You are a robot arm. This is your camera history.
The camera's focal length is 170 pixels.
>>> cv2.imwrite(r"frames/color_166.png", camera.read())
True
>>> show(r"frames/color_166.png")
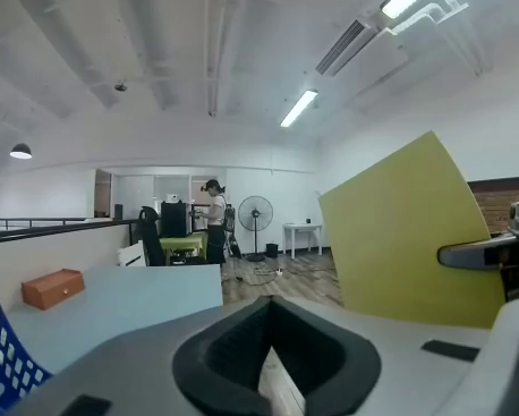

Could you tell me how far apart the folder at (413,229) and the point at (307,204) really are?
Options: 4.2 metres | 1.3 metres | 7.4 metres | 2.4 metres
4.2 metres
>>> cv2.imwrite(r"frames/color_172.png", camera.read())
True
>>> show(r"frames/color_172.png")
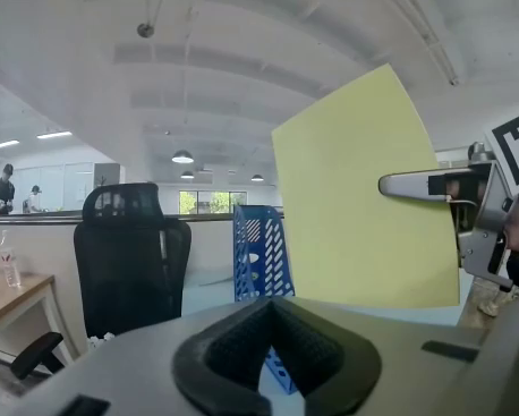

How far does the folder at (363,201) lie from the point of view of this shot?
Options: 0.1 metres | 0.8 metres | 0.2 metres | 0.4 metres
0.2 metres
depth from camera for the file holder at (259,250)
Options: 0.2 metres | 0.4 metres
0.4 metres
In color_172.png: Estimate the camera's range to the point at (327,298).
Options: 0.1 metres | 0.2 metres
0.2 metres
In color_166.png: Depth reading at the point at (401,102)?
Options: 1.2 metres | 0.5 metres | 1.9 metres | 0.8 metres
1.9 metres
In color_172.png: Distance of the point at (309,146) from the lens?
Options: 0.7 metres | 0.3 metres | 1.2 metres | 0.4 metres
0.3 metres
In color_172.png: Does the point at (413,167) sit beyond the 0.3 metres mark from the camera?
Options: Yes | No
No
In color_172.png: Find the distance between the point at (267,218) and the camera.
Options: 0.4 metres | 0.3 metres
0.4 metres
